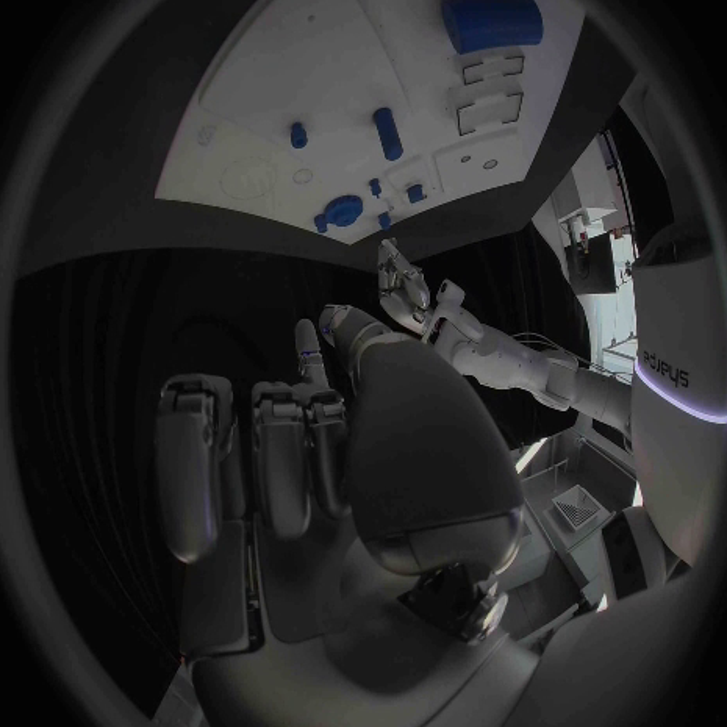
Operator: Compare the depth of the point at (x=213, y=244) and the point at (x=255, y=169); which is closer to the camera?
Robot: the point at (x=255, y=169)
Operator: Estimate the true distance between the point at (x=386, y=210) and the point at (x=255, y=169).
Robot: 0.239 metres
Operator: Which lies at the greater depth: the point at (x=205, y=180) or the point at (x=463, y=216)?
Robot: the point at (x=463, y=216)
